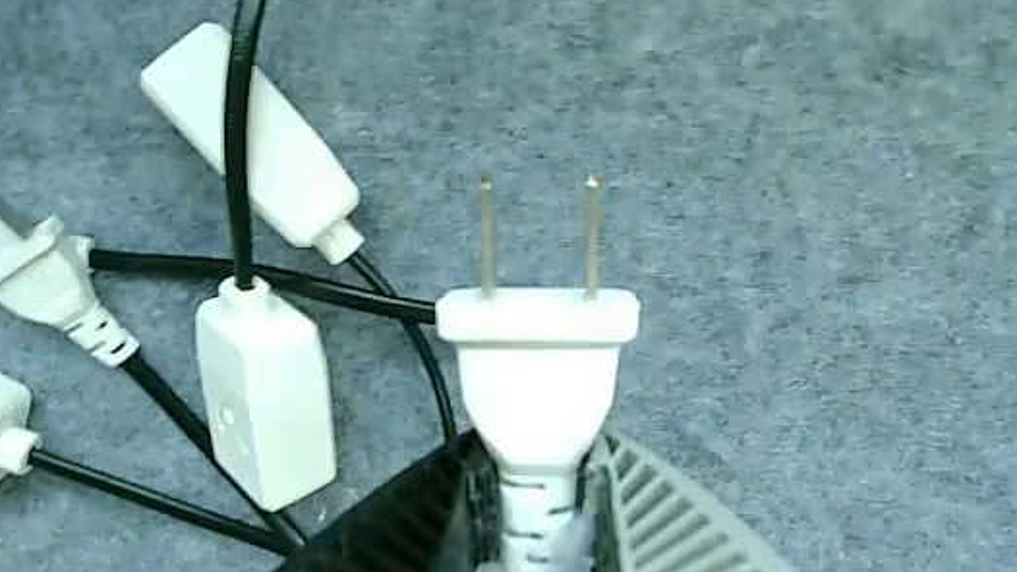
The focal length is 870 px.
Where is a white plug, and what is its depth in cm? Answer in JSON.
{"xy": [260, 348], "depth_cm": 19.7}
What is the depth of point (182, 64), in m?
0.181
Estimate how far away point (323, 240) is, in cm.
19.4
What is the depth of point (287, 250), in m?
0.224
